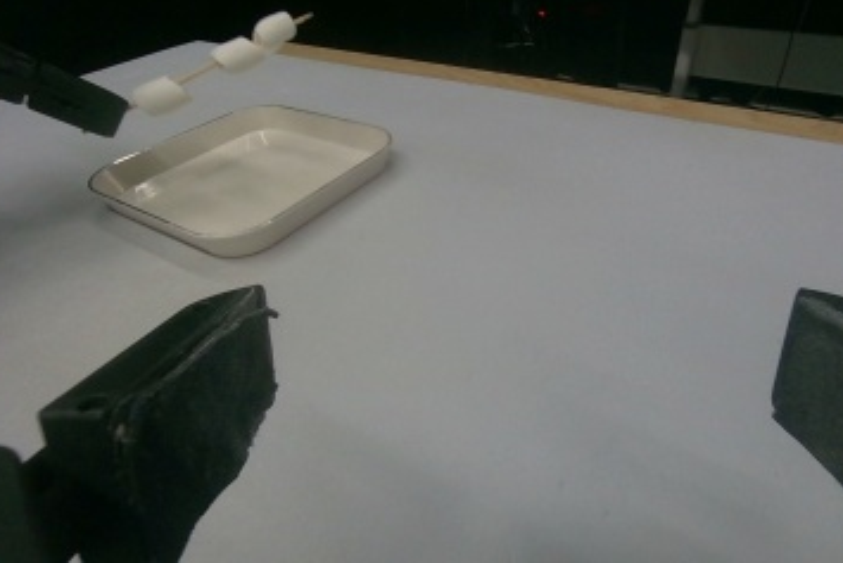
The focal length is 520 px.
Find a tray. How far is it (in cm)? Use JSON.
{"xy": [238, 179], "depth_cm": 34.6}
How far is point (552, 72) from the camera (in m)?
1.868
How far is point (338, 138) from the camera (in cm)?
37.6
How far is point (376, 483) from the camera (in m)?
0.177
